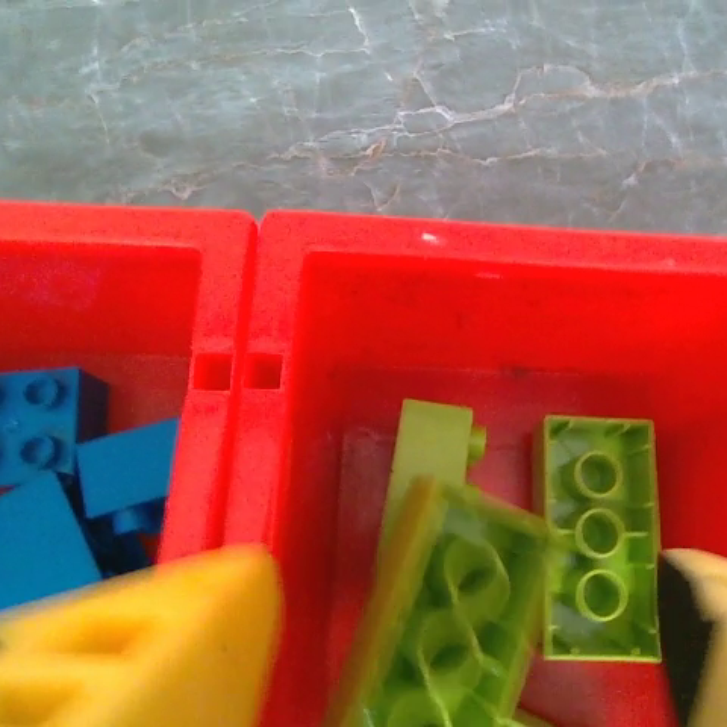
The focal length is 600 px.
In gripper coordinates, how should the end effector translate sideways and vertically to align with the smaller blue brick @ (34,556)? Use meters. Move 0.102 m to the left and 0.031 m down.
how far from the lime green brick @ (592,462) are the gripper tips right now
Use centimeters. Around 8.6 cm, I'd say.
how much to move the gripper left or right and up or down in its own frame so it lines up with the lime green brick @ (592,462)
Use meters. In the tool frame, pointing the fingers straight at the lime green brick @ (592,462) calls for a shift of 0.038 m to the right and 0.027 m down.
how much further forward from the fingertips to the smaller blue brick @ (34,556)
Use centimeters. About 3.7 cm, forward only.
